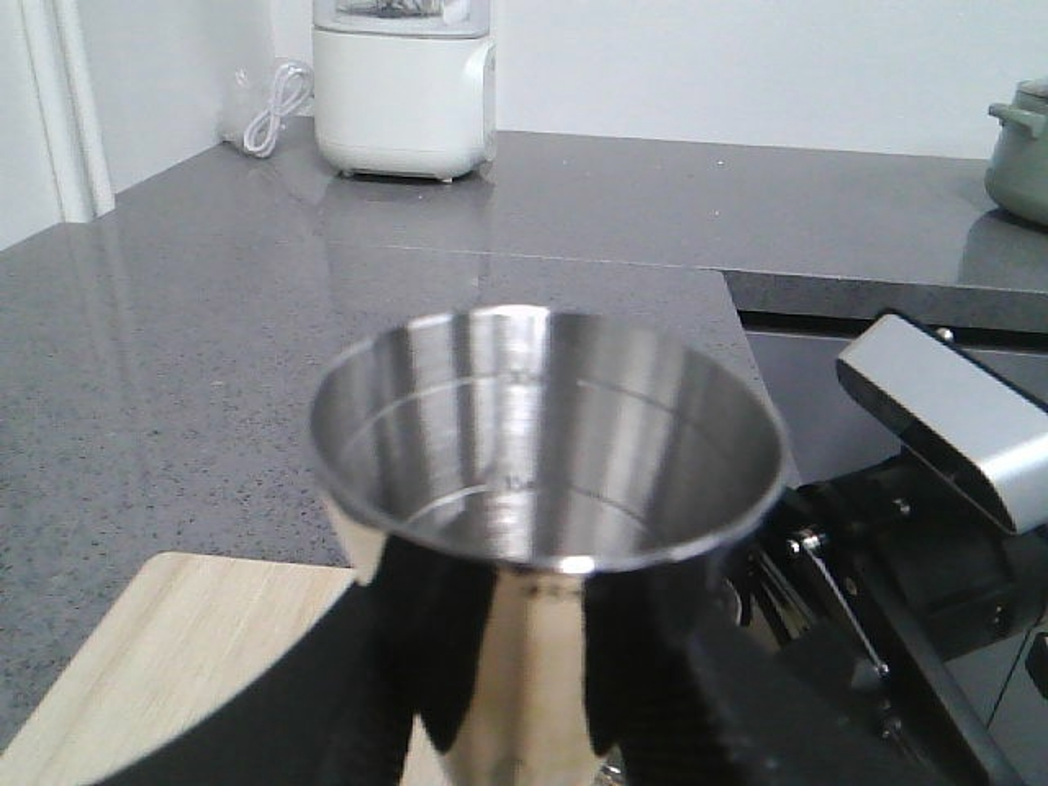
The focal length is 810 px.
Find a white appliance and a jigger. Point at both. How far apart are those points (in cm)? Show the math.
White appliance: pixel (405, 66), depth ≈ 83.2 cm
Jigger: pixel (544, 475), depth ≈ 12.2 cm
Offset across the image ≈ 34.3 cm
Depth offset = 83.2 − 12.2 = 71.0 cm
Total distance = √(offset across the image² + depth offset²) = √(34.3² + 71.0²) = 78.9 cm
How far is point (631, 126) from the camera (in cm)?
119.3
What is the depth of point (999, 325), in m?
0.741
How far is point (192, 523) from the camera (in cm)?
37.4
